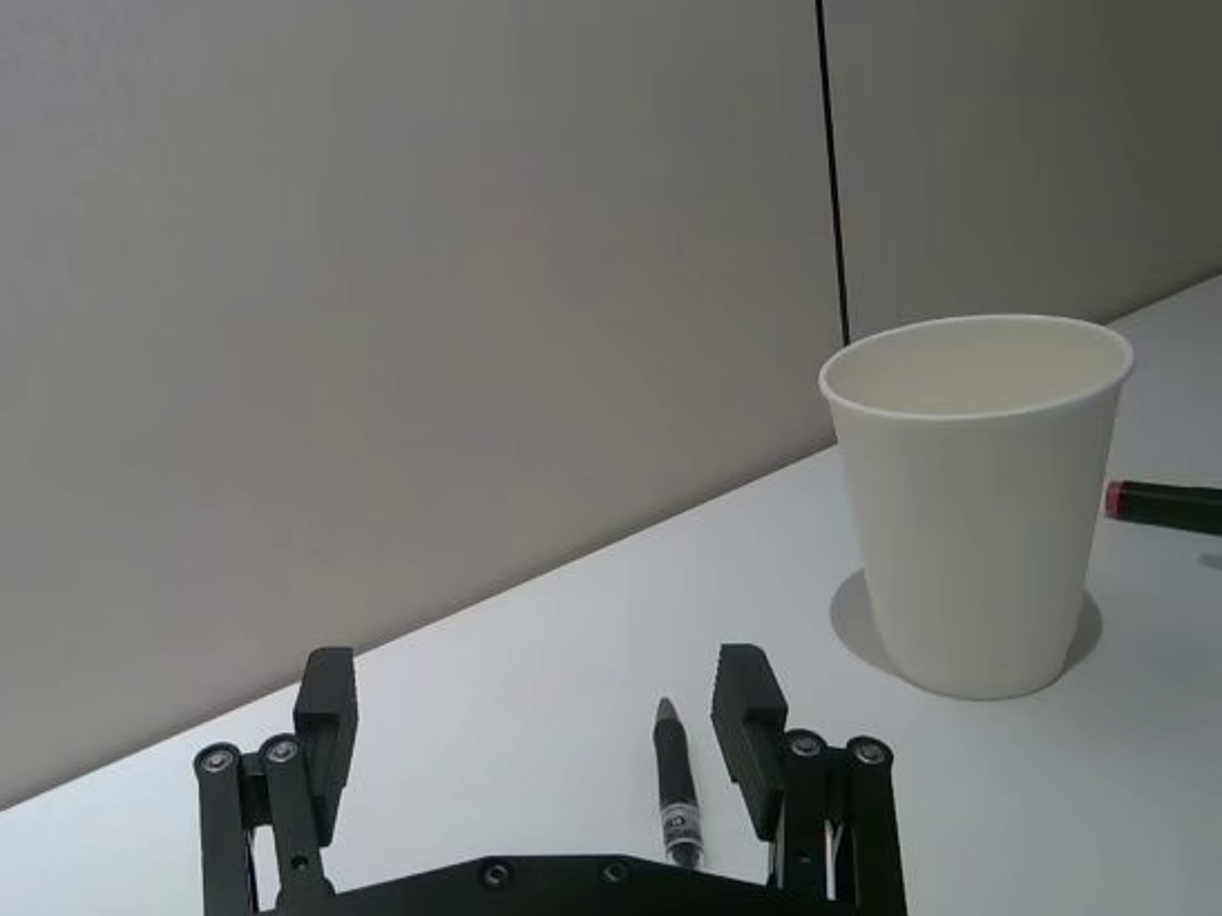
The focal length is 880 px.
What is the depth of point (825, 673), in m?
0.331
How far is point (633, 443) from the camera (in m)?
0.449
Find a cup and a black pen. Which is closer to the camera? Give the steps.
Cup: at (970, 421), depth ≈ 24.8 cm
Black pen: at (673, 767), depth ≈ 29.2 cm
Depths: 24.8 < 29.2
Closer to the camera: cup
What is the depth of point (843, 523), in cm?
42.1
